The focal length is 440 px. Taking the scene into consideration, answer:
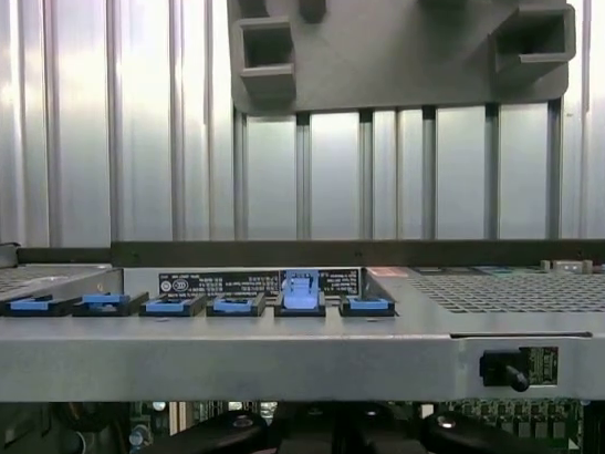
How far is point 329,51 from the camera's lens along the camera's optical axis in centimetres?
27.0

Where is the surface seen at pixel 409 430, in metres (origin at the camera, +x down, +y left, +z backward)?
(0.047, -0.025, -0.098)

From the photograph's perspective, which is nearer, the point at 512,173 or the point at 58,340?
the point at 58,340

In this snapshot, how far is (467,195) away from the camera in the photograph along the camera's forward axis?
10.76 inches

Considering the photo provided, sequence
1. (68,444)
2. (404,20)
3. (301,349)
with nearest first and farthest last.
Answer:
(301,349)
(68,444)
(404,20)

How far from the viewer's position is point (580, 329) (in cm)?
11.0

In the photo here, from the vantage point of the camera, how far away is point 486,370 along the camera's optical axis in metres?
0.10

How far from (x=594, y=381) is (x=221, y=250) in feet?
0.66

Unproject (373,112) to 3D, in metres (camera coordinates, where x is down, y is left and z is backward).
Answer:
(-0.072, -0.045, -0.274)

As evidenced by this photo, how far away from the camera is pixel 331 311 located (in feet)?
0.44

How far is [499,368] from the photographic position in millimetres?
106

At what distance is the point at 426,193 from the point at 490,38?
0.10 m

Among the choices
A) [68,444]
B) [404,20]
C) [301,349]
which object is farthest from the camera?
[404,20]

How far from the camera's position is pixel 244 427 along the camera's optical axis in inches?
3.84

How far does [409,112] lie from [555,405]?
0.654 feet

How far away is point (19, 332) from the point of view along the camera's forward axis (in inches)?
4.44

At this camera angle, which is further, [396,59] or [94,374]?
[396,59]

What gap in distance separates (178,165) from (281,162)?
2.56 inches

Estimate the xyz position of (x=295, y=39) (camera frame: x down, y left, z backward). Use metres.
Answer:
(-0.115, 0.004, -0.270)

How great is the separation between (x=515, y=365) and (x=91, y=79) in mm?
285

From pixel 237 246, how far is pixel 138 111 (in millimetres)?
107

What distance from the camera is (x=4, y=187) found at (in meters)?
0.28

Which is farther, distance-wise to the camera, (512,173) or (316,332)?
(512,173)
